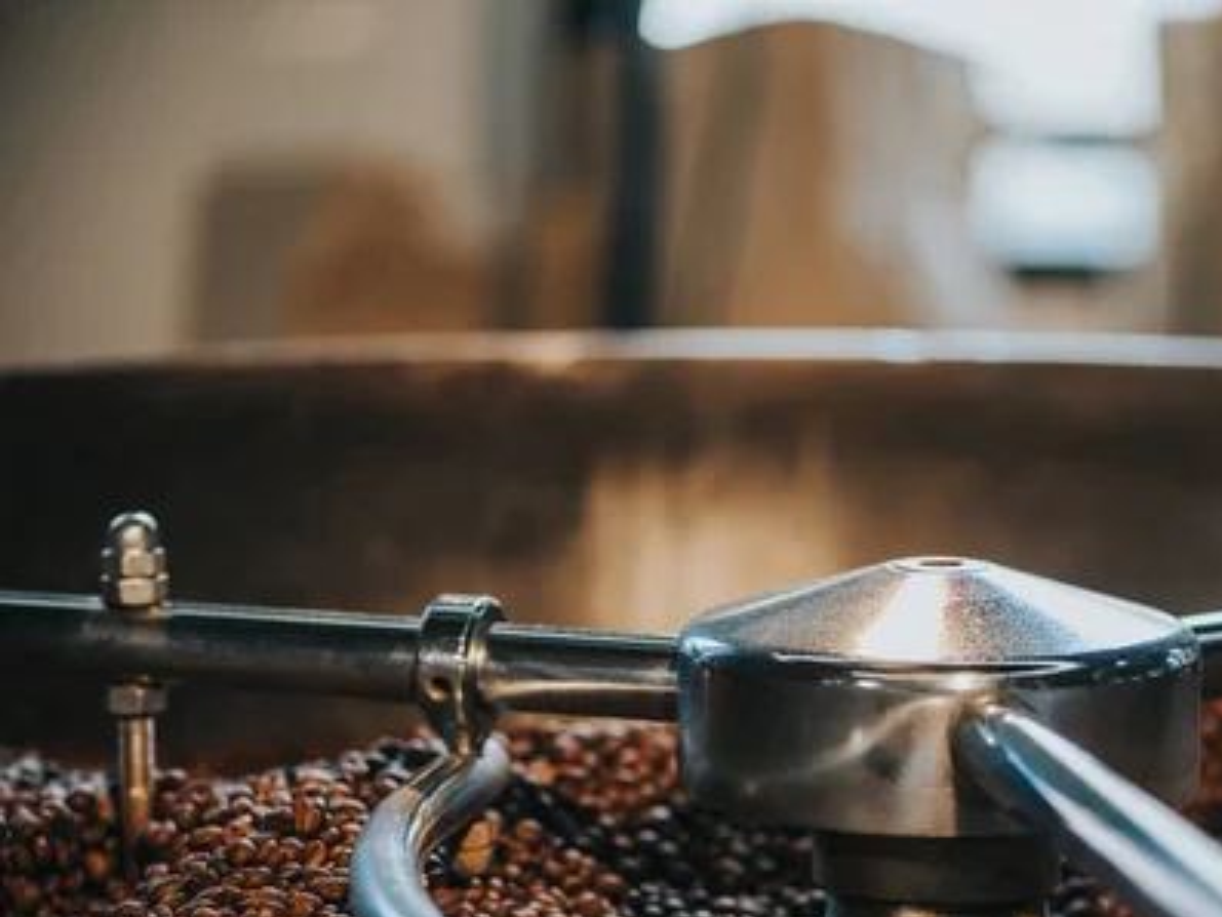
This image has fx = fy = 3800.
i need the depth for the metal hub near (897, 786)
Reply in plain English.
1.21 m, roughly.
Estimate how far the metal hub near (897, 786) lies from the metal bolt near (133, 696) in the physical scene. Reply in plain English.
They're about 0.34 m apart.
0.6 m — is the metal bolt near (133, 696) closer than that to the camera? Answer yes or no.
no
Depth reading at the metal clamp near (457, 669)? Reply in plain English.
Estimated at 1.32 m.
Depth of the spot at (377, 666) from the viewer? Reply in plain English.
Roughly 1.33 m.
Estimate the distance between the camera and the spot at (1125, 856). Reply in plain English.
I'd estimate 1.06 m.
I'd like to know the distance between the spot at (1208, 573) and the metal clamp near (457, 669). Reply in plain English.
Roughly 0.53 m.
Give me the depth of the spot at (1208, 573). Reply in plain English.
Its depth is about 1.76 m.
